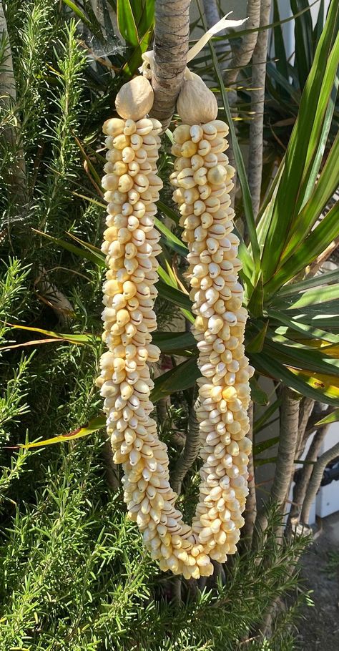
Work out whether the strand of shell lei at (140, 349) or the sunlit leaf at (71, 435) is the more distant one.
the sunlit leaf

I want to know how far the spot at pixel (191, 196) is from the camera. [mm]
762 millimeters

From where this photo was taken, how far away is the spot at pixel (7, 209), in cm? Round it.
100 centimeters

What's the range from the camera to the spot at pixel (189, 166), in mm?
760 millimeters

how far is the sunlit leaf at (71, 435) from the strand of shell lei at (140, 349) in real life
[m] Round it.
0.20 meters

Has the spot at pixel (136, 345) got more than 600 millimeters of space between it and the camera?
yes

